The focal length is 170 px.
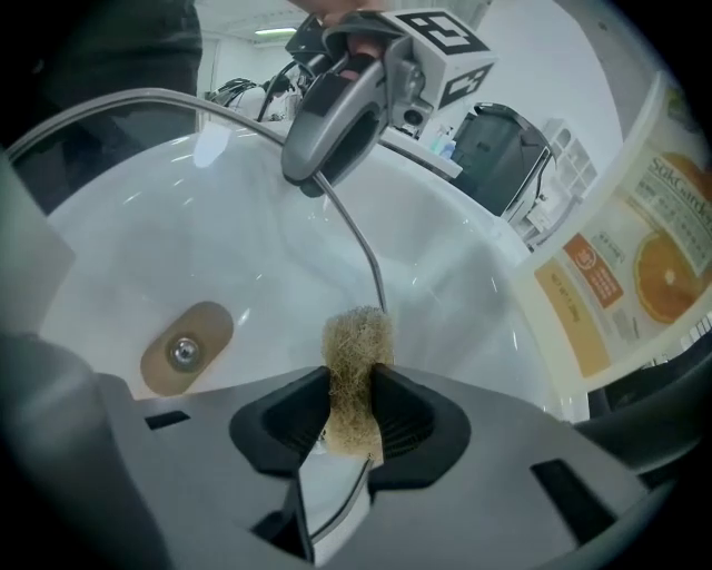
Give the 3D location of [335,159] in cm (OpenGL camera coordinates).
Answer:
(-2.2, 13.2, -15.8)

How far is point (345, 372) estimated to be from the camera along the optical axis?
9.2 cm

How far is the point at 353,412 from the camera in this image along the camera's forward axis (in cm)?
8.9

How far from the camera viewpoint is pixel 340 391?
0.09 metres

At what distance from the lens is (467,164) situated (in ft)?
2.95

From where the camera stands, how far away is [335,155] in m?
0.15

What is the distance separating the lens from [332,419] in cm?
9.1

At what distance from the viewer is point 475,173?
868 mm

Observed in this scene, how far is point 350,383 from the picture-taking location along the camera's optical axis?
0.09 metres

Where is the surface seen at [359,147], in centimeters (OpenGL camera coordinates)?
(0.4, 14.7, -15.5)

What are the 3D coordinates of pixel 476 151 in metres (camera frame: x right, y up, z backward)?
(0.818, 0.877, -0.819)

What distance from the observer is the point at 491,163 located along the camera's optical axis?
769 mm
